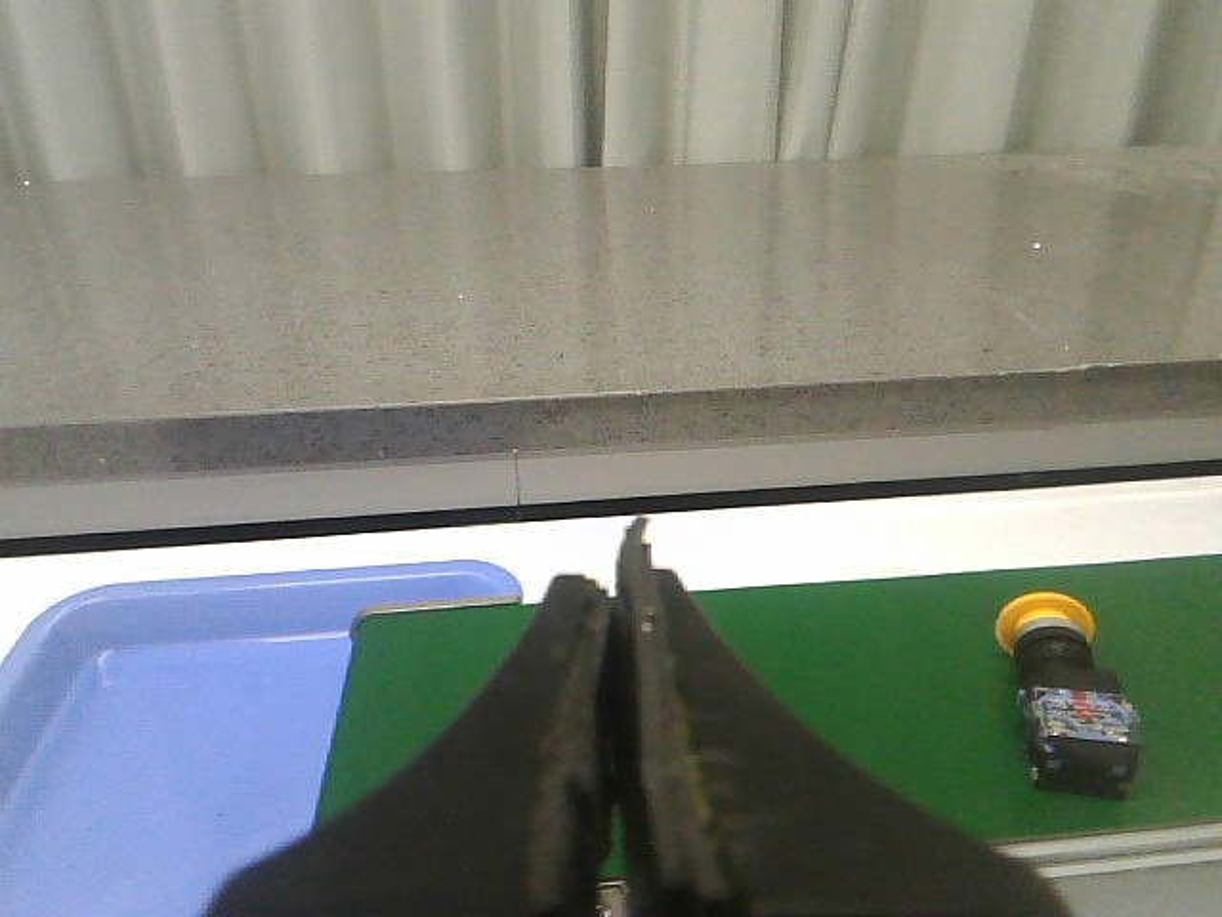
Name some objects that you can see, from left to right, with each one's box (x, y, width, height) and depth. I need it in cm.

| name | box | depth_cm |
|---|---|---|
| blue plastic tray | [0, 562, 519, 355] | 46.7 |
| green board | [319, 556, 903, 285] | 40.3 |
| black and yellow bottle | [995, 592, 145, 205] | 35.0 |

